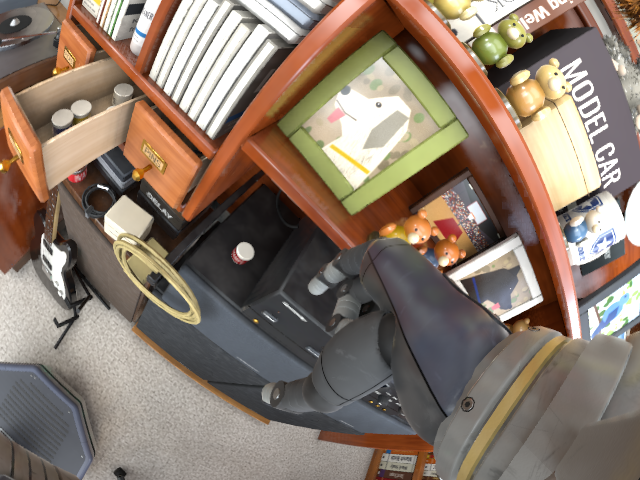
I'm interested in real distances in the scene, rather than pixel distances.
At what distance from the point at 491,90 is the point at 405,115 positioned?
10.0 cm

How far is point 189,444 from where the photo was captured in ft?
2.926

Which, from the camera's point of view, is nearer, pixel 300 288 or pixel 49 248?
pixel 300 288

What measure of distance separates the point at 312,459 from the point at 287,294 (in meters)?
1.498

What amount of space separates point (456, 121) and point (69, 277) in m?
1.168

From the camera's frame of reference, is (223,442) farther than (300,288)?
Yes

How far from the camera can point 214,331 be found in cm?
52.5

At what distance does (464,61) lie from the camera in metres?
0.142

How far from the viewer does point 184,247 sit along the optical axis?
0.397 m

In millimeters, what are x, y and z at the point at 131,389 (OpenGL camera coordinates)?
(-816, -647, -851)

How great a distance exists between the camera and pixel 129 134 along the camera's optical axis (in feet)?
0.897

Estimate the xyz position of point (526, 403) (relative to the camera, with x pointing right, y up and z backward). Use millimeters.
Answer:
(45, -35, -39)

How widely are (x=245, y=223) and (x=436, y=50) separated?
0.448 meters

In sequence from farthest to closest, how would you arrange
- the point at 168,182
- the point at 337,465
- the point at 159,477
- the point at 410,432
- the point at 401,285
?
the point at 337,465, the point at 159,477, the point at 410,432, the point at 168,182, the point at 401,285

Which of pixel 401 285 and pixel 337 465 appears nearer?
pixel 401 285

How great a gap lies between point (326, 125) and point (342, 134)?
2.0 cm

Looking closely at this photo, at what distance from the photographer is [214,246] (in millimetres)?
456

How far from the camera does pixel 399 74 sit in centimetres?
21.8

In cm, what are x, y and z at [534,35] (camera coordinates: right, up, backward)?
(34.3, 32.7, -24.6)

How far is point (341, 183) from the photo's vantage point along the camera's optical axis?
28.7cm

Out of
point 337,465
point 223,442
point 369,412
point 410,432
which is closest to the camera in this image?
point 369,412

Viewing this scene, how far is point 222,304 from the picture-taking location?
42.9cm

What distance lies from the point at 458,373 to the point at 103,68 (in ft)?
1.577
